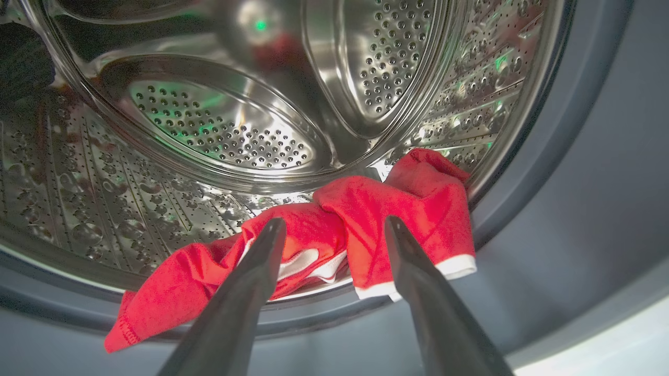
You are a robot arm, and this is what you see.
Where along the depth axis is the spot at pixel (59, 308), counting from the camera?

0.165 m

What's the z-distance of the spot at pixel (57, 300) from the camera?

0.167 m

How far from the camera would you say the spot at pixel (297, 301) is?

0.194 m

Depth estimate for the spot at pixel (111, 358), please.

0.165 m

